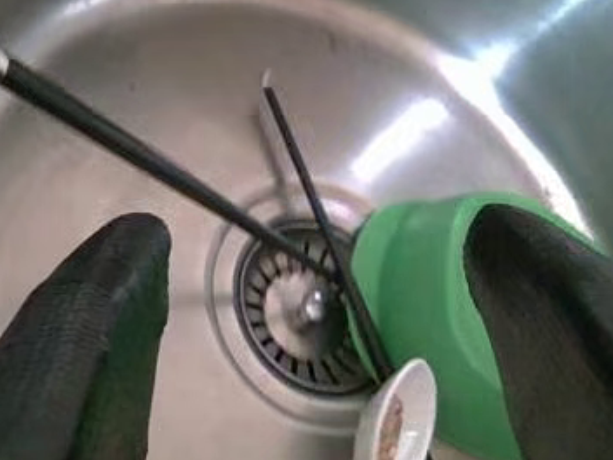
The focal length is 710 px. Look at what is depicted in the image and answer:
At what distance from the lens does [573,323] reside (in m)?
0.07

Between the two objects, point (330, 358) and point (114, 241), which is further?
point (330, 358)

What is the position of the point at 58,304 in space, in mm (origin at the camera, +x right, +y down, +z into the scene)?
(-26, 8, 71)

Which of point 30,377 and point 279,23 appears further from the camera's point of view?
point 279,23

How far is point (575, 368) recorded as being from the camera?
7.2 centimetres

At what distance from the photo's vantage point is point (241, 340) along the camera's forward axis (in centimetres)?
33.4

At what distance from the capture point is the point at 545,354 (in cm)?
7.9

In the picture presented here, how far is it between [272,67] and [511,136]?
136mm

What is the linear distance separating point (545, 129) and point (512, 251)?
317 millimetres

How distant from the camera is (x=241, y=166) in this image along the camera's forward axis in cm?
35.7

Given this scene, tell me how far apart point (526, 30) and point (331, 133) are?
4.45 inches

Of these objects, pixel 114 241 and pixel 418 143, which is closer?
pixel 114 241

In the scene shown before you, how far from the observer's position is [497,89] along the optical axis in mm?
387

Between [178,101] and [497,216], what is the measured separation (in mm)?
271

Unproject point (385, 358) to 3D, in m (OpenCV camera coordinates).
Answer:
(0.036, 0.059, 0.332)

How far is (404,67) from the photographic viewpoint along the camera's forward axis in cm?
38.6

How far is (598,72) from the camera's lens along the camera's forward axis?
35.7cm
